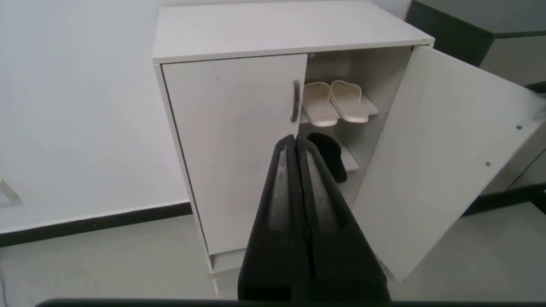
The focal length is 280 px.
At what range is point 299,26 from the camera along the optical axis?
1.624ft

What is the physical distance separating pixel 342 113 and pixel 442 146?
0.212 meters

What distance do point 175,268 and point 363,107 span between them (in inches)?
30.00

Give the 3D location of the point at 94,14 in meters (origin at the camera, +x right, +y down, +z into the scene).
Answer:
(-0.362, -0.290, 0.558)

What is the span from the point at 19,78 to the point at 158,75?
0.442 m

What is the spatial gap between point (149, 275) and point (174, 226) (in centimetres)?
17.7

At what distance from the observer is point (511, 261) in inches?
39.86

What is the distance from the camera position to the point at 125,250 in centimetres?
93.8

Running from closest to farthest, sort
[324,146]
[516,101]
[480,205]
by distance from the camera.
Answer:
[516,101], [324,146], [480,205]

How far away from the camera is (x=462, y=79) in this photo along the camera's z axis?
1.560 feet

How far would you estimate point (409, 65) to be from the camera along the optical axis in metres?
0.557

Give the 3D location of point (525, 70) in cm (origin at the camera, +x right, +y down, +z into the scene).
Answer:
(57.3, -19.8, 62.9)

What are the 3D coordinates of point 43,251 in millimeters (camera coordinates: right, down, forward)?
(-768, 317, 919)

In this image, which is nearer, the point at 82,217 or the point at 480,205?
the point at 82,217

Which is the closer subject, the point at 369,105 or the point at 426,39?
the point at 426,39

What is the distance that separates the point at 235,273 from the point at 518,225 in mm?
1134

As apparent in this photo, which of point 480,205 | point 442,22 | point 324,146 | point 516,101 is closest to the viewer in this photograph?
point 516,101

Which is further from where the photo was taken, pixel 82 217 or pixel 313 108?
pixel 82 217

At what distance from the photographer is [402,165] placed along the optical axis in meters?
0.659

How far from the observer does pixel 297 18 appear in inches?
20.88

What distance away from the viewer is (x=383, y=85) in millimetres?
643

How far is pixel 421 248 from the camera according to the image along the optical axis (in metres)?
0.677

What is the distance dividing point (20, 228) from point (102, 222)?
242 millimetres
